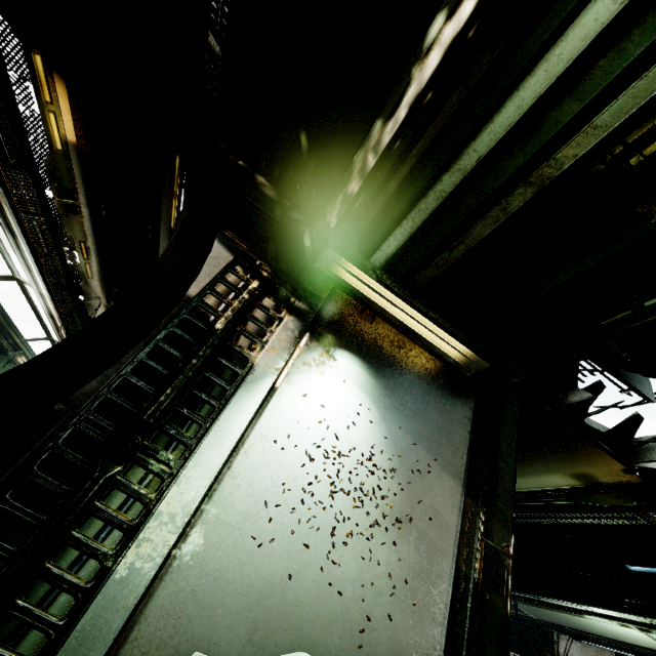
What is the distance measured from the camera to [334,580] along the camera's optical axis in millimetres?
1774

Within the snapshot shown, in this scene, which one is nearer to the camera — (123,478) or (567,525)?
(123,478)

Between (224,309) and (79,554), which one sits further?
(224,309)

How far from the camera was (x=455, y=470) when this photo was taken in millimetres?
2447

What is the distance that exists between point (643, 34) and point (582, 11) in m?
0.24

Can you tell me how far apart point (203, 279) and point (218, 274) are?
0.42 feet

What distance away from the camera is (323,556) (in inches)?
71.1

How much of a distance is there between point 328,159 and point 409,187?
1032 mm

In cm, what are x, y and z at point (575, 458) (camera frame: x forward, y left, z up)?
(400, -302, -159)

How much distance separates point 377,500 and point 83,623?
4.94 feet

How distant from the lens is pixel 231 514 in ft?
5.60

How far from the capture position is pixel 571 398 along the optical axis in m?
3.49

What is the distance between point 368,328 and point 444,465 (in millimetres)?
1180

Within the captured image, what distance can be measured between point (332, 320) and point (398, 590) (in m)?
1.77

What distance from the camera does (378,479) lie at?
203cm

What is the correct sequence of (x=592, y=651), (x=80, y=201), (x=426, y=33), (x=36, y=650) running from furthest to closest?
1. (x=592, y=651)
2. (x=80, y=201)
3. (x=426, y=33)
4. (x=36, y=650)

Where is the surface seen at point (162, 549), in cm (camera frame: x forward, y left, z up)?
(150, 76, -102)

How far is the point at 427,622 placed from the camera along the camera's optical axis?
1882mm

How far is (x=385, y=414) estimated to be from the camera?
2.41 metres

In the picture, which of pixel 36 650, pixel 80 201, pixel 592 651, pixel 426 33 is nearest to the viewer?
pixel 36 650

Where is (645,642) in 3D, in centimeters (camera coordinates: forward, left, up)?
(771, -745, -738)

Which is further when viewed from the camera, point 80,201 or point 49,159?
point 80,201

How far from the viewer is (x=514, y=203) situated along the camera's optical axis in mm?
1845
